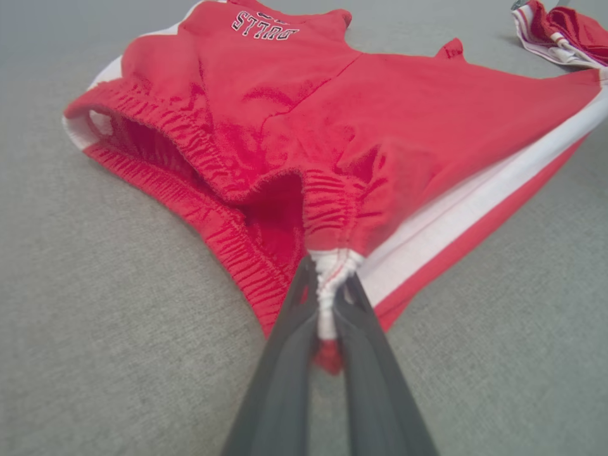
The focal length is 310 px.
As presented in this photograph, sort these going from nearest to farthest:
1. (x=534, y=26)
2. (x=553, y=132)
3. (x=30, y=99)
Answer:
(x=553, y=132) < (x=30, y=99) < (x=534, y=26)

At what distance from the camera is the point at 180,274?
14.3 centimetres

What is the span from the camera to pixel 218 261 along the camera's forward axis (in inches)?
5.88

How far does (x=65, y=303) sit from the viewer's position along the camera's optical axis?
0.432 ft

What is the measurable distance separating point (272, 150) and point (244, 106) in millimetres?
44

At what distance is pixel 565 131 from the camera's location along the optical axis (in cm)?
19.1

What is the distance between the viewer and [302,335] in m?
0.072

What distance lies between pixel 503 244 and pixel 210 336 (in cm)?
16.8

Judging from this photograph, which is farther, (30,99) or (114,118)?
(30,99)

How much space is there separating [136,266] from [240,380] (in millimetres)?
69

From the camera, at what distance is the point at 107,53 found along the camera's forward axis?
0.259 metres

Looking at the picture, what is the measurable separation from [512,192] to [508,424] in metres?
0.118

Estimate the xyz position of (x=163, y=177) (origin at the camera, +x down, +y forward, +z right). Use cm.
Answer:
(-2.6, 16.9, -7.3)

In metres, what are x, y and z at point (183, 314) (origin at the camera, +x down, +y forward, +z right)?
(0.037, 0.133, -0.050)

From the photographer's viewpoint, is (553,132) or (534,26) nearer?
(553,132)

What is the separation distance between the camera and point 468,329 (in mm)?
145

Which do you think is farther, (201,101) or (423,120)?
(423,120)

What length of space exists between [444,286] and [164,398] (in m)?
0.136

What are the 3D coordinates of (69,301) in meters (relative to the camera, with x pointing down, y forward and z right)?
(0.031, 0.132, -0.096)

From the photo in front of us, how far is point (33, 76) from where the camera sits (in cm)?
23.4

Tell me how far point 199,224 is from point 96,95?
8.2 cm

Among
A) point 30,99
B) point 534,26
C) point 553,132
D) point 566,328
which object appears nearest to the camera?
point 566,328

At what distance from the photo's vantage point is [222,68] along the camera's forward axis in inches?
8.63
